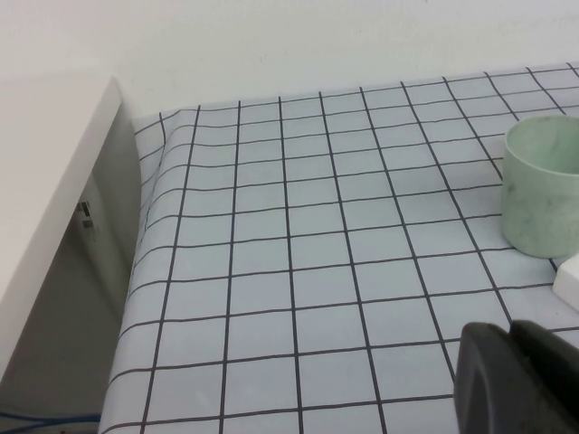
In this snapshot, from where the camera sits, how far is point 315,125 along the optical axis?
62.9 centimetres

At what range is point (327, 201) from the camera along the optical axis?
51.4cm

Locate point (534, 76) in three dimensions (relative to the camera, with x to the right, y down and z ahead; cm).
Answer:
(29.1, -17.6, 66.4)

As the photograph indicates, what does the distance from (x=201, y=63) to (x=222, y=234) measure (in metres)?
0.27

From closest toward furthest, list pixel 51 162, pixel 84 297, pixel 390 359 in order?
pixel 390 359 < pixel 51 162 < pixel 84 297

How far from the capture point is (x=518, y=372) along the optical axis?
9.0cm

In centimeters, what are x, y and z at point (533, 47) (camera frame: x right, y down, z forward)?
(29.1, -21.1, 66.7)

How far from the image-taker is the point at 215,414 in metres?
0.35

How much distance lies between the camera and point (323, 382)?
360mm

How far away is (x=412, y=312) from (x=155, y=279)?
0.678 feet

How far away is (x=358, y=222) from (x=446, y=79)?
0.30 m

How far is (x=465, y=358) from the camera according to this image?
112 millimetres

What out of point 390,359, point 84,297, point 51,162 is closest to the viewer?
point 390,359

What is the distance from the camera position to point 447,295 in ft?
1.34

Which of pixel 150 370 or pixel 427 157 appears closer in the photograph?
pixel 150 370

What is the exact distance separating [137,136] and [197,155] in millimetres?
138

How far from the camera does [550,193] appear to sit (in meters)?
0.38

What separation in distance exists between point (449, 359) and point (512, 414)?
11.88 inches

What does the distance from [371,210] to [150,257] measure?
19.9 cm

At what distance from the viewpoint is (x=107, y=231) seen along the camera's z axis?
2.440ft

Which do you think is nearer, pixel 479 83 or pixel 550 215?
pixel 550 215

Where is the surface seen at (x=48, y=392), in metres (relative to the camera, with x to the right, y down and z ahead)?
(-0.402, 0.282, 0.920)
